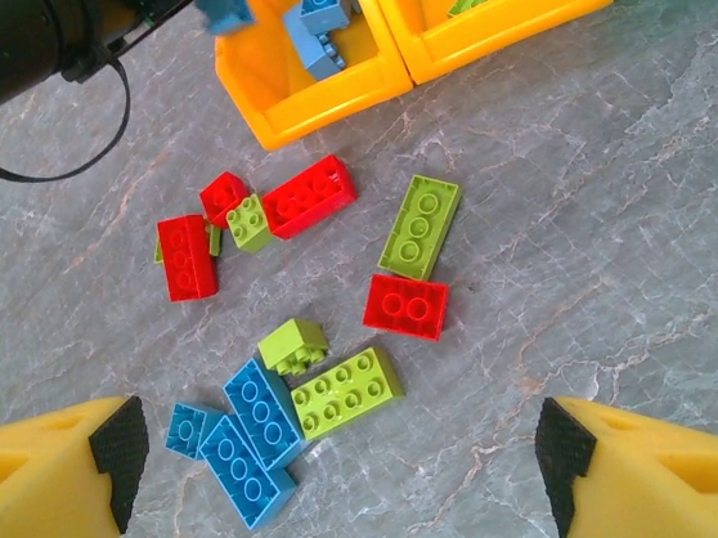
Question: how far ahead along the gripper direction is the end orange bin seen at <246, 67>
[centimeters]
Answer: 31.3

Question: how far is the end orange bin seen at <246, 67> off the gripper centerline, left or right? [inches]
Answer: left 2.7

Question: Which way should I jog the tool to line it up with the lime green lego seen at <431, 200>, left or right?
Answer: right

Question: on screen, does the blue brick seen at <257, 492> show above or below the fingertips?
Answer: below

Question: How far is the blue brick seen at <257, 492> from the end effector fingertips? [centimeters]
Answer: 25.5

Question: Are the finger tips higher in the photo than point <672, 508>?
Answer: yes

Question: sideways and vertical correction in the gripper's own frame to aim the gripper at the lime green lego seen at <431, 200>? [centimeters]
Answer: right 5.8; down 4.9

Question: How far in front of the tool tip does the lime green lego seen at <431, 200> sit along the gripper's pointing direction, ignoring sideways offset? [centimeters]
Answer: 22.6

